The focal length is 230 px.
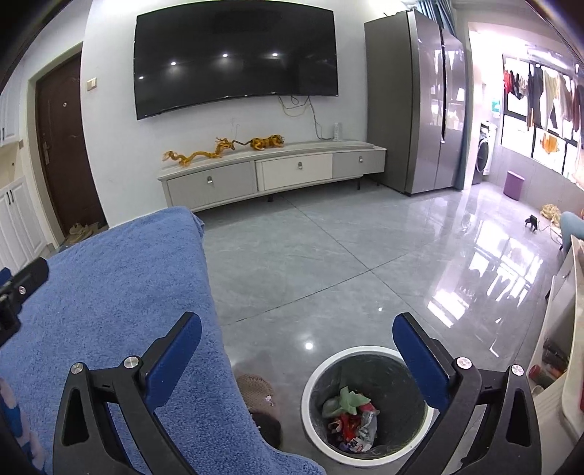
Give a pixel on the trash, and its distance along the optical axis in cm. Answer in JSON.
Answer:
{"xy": [350, 417], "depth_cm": 39.8}

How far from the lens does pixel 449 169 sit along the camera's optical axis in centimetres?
181.9

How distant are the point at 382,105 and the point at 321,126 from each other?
0.61 meters

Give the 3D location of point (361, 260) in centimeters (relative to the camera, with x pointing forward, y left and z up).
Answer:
(107.0, -31.4, -5.6)

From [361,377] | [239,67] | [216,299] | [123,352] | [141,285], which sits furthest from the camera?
[239,67]

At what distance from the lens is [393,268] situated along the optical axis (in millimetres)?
1010

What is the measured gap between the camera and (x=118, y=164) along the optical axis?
1152 mm

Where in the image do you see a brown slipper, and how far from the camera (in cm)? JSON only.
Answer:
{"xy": [256, 391], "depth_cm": 50.6}

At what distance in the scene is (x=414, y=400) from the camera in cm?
32.6

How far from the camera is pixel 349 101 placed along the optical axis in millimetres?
1685

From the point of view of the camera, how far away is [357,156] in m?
1.69

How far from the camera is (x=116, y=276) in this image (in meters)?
0.30

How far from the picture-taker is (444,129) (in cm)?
151.8

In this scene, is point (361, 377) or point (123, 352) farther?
point (361, 377)

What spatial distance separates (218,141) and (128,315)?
143.0cm

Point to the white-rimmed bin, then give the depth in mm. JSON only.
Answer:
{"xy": [318, 373], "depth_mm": 368}

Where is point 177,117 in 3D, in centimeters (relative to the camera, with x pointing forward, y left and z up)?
(120.2, 82.4, 90.8)

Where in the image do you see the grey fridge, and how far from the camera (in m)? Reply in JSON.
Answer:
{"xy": [420, 102], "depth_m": 1.274}

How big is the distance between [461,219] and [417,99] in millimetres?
1008

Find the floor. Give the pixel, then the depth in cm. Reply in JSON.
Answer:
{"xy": [329, 256], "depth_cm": 111.0}

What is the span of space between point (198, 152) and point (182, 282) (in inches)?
53.33

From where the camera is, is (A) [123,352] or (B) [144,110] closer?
(A) [123,352]
